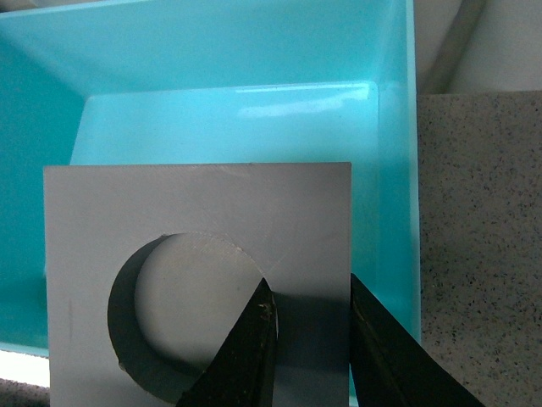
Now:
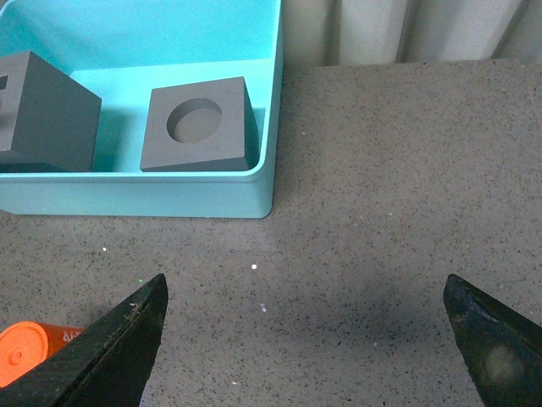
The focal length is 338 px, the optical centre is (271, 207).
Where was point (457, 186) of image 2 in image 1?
out of view
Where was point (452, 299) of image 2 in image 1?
on the gripper
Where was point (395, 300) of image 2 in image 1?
out of view
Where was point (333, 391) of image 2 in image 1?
out of view
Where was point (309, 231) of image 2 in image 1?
hidden
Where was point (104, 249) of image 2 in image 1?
hidden
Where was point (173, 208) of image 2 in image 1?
hidden
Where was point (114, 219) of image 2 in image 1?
hidden
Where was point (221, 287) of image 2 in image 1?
out of view
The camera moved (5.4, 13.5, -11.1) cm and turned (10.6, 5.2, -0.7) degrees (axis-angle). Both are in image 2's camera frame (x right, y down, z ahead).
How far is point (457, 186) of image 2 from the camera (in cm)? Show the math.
Same point in image 1: out of view, so can't triangulate
Estimated depth ≈ 32.3 cm
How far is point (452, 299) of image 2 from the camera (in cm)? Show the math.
Same point in image 1: it moves with the camera, so can't triangulate
Estimated depth ≈ 9.6 cm
